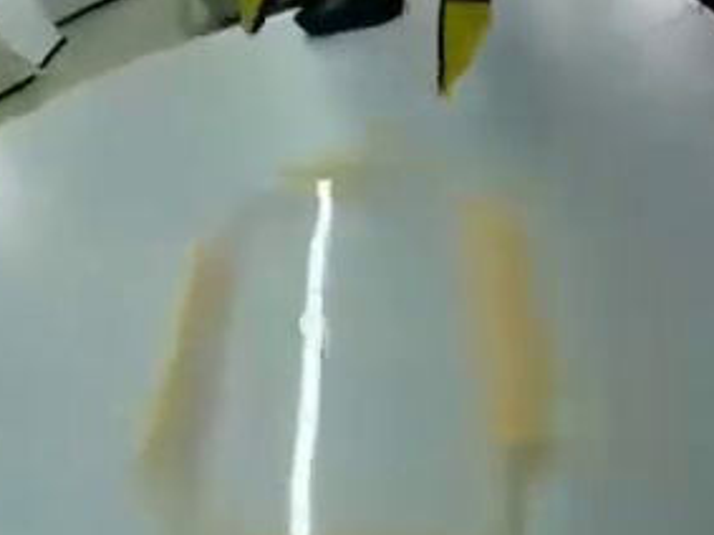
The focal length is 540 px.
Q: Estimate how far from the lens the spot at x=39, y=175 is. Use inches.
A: I'd estimate 16.1 inches.
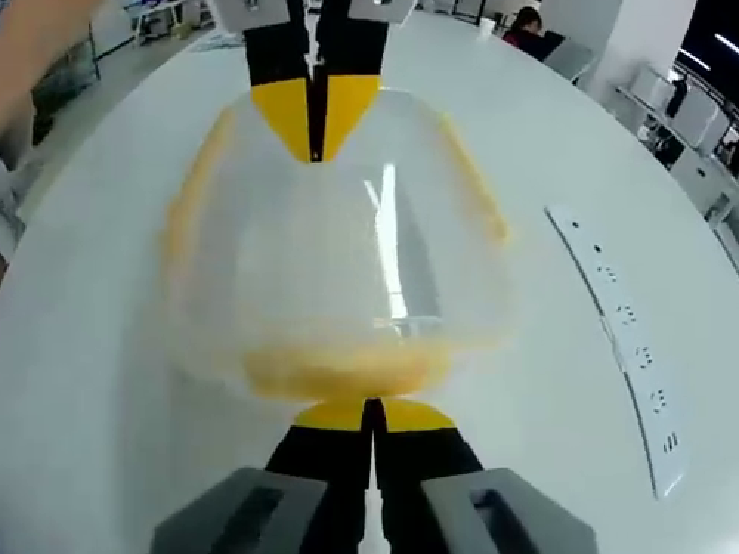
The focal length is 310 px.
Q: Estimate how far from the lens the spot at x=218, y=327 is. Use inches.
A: I'd estimate 6.3 inches.
